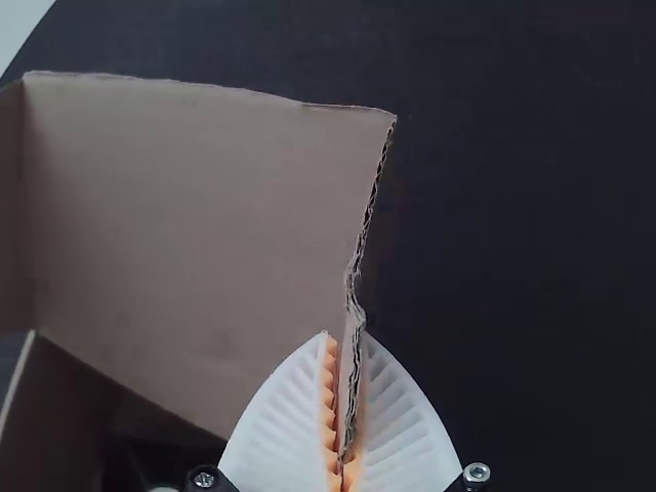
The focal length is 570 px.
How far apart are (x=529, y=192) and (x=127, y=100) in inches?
8.91

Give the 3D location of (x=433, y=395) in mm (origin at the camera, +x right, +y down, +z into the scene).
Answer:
(50, 71, 282)

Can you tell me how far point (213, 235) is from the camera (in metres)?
0.205

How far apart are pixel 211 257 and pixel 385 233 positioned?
0.142m

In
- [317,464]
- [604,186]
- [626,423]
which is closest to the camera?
[317,464]

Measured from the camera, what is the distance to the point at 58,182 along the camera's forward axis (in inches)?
8.73

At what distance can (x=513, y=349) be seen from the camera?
28.1 cm

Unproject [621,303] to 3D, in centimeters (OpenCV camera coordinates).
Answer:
(15.7, 2.5, 27.3)

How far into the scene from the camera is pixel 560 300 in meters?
0.284

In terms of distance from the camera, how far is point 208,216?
20.4 centimetres

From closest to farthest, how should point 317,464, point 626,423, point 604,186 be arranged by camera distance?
point 317,464 < point 626,423 < point 604,186

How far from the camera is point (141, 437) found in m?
0.302

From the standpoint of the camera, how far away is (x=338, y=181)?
185mm

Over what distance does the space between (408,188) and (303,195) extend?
0.155m

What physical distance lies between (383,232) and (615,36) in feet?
0.789

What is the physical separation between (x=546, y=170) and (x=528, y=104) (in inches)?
2.09

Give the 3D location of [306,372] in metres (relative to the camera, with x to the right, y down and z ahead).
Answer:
(-0.007, 0.029, 0.141)

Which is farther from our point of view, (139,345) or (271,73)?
(271,73)

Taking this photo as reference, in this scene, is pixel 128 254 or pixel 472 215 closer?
pixel 128 254

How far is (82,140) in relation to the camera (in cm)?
21.5

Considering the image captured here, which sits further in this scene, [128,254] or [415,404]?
[128,254]

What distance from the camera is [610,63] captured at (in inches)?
13.24

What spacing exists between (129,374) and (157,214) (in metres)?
0.074
